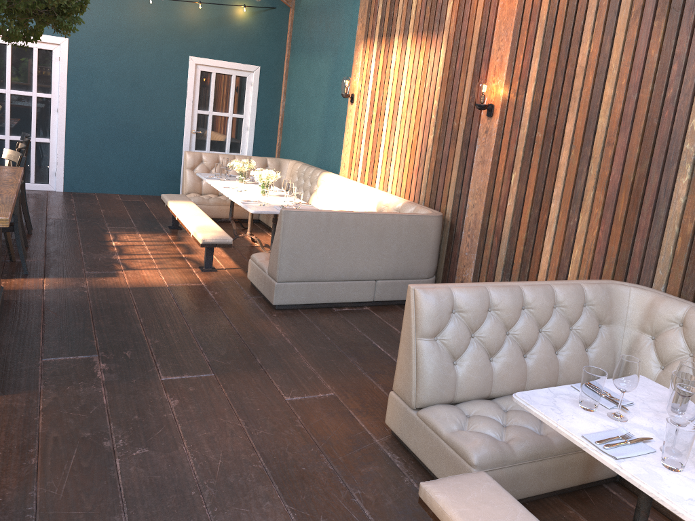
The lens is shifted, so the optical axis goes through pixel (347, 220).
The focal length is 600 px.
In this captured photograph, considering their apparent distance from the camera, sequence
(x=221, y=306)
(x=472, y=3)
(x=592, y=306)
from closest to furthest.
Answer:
(x=592, y=306), (x=221, y=306), (x=472, y=3)

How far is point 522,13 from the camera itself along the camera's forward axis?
16.2 feet

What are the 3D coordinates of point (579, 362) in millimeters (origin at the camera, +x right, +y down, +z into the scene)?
(1346, 826, 3476)

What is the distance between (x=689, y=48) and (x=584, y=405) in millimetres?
2473

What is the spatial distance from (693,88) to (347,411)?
2810mm

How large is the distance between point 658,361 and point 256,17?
8029 mm

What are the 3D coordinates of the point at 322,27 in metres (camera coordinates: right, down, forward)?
(-0.36, -2.79, 8.70)

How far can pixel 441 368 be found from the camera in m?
3.04

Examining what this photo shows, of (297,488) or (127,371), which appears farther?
(127,371)

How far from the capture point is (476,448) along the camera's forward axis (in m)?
2.66

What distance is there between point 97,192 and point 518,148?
6694 millimetres

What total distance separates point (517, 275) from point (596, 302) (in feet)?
4.29

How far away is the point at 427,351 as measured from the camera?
3.03 metres

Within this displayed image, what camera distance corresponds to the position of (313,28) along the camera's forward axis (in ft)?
29.6

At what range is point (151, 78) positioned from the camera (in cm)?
910

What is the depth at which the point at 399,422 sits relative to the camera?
10.4 feet

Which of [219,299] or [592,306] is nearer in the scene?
[592,306]

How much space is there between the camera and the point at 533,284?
11.3 ft

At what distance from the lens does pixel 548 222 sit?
4.63m

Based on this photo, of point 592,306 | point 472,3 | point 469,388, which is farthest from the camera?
point 472,3

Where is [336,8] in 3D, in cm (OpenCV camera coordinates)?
(-15, -293, 830)

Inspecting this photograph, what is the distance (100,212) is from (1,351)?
4.36 meters

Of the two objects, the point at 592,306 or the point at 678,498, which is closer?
the point at 678,498
